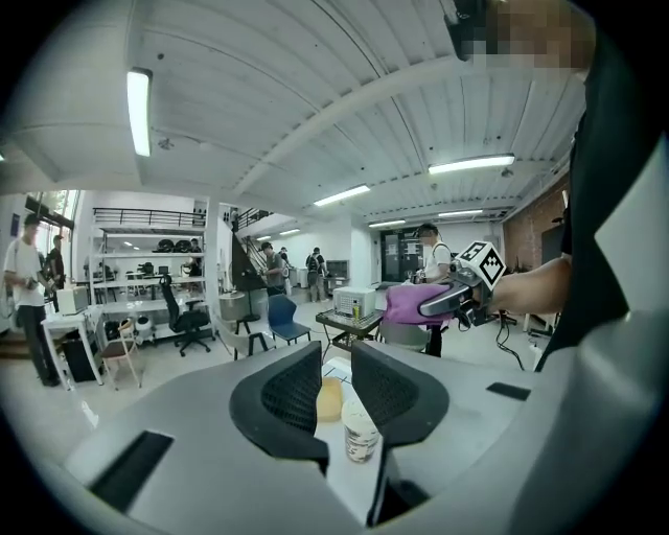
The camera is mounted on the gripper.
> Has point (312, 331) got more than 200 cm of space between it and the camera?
Yes
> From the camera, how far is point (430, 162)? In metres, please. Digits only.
2.303
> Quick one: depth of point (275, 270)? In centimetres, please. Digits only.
289.3
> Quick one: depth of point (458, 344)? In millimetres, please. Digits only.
2012
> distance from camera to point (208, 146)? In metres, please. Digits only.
1.388
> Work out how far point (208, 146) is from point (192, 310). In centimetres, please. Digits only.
237.6
